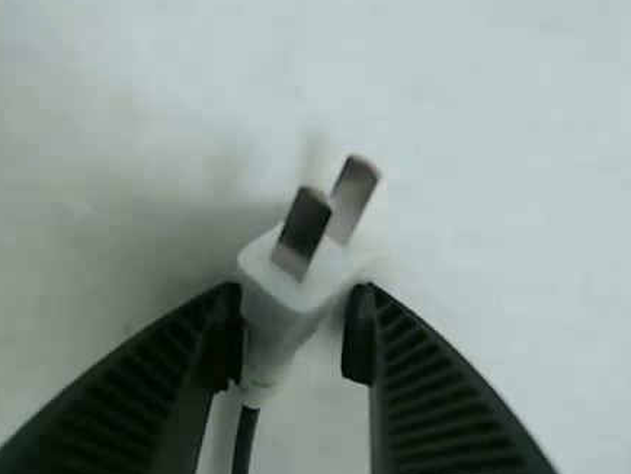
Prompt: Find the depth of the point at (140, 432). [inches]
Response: Approximately 3.5 in.

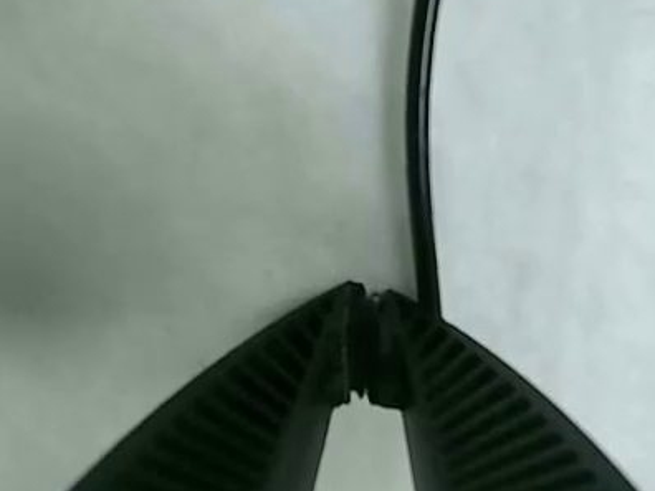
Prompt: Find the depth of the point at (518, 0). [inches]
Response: Approximately 4.4 in.

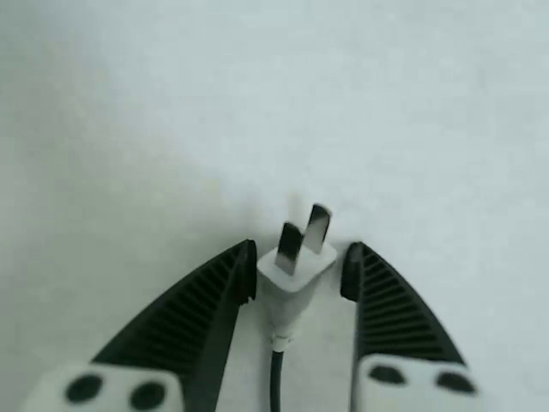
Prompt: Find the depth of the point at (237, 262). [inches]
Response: Approximately 4.6 in.

